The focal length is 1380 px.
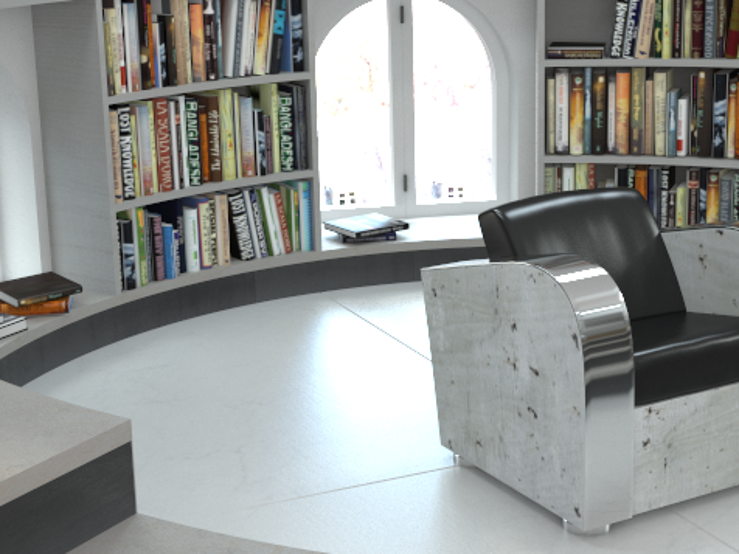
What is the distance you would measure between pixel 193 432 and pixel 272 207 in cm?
152

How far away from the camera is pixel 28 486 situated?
2.15 metres

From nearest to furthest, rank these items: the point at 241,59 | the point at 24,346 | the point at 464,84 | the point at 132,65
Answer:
the point at 24,346
the point at 132,65
the point at 241,59
the point at 464,84

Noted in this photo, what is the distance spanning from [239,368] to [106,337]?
59 cm

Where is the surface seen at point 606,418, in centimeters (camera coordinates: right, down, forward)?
(57, 34, 335)

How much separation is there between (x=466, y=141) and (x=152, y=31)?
28291 millimetres

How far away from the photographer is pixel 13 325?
457 cm

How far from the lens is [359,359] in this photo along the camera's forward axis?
15.7 ft

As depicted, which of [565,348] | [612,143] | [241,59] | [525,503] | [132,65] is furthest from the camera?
[612,143]

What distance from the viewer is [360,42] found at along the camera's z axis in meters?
31.8

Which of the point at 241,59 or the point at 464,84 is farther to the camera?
the point at 464,84

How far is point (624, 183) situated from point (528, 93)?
1.97ft

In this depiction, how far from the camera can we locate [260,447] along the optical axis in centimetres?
403

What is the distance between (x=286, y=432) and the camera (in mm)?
4150

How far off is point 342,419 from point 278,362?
603mm

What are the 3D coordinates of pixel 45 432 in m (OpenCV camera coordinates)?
(-0.54, 0.26, 2.30)

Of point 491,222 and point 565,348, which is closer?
point 565,348

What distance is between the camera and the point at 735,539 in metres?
3.42

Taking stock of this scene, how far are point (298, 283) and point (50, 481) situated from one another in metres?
3.40

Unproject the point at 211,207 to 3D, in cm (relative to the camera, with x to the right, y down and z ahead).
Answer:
(-61, -27, 532)

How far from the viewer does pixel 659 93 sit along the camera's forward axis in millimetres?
5495

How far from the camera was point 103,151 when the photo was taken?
4871 millimetres

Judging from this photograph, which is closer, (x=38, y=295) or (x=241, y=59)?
(x=38, y=295)
